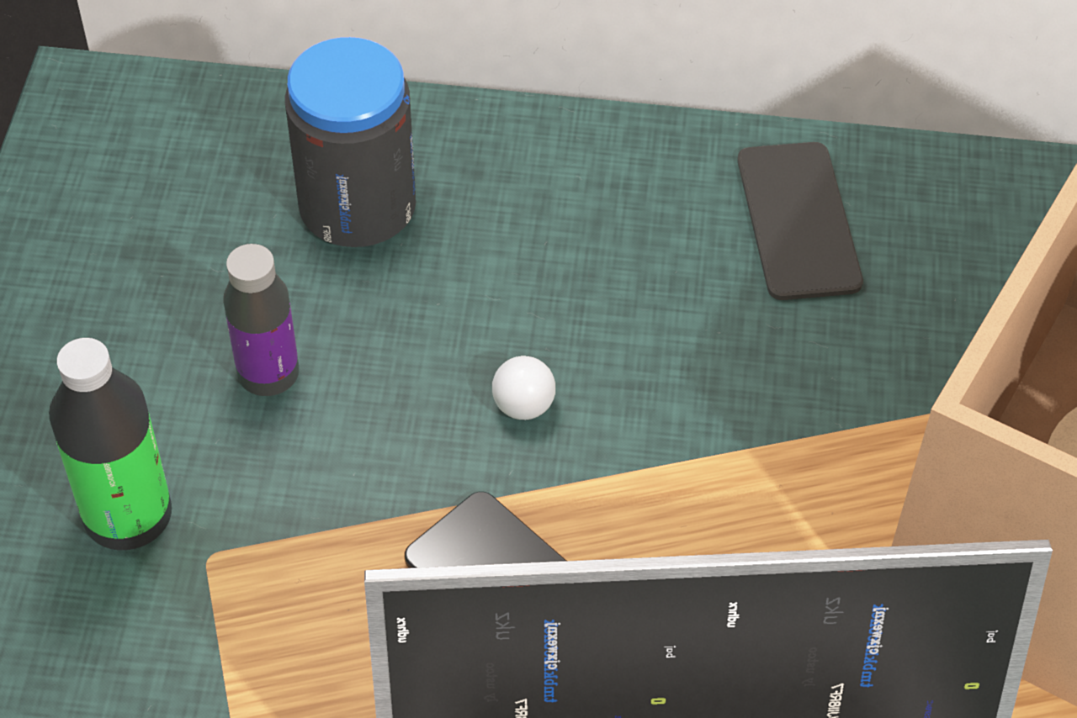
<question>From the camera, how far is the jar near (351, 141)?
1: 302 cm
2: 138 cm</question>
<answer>2</answer>
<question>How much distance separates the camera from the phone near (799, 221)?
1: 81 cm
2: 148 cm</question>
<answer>2</answer>
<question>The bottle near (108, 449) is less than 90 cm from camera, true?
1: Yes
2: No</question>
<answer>2</answer>
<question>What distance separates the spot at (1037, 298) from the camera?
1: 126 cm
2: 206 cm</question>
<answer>1</answer>
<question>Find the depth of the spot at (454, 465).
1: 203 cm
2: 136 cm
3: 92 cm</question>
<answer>2</answer>
